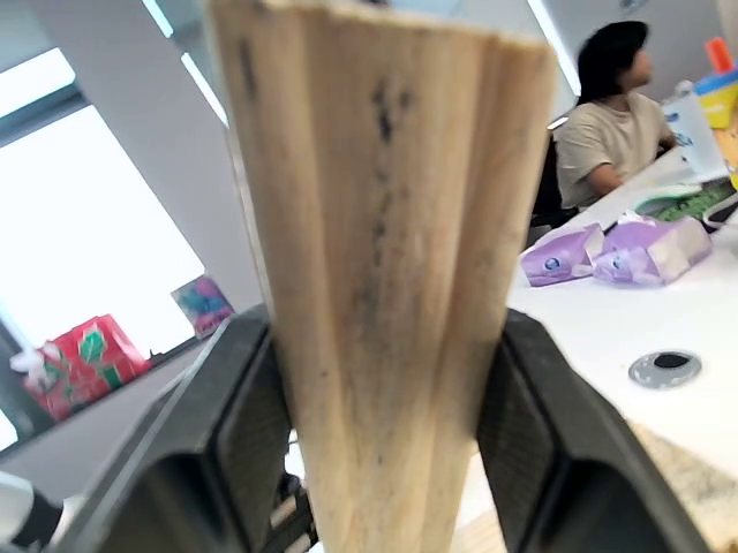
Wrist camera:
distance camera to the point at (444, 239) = 2.3 in.
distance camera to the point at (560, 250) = 24.5 in.
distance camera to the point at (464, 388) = 2.8 in.
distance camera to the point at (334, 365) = 2.6 in.
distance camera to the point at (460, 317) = 2.6 in.
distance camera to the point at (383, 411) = 2.9 in.
